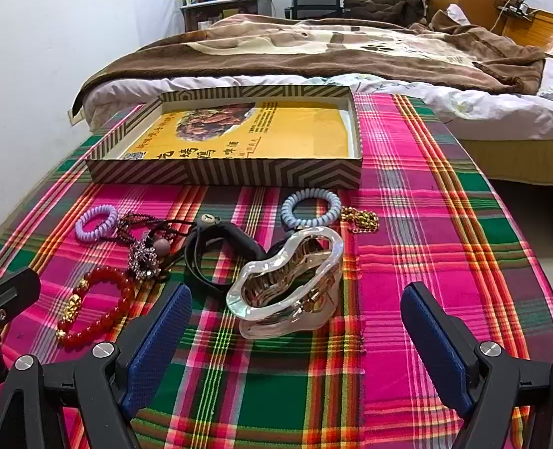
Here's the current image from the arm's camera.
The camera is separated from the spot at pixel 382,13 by 192 centimetres.
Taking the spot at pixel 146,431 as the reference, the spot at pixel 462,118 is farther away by 51 centimetres.
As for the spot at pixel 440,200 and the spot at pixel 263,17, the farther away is the spot at pixel 263,17.
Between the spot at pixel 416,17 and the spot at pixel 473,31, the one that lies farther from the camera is the spot at pixel 416,17.
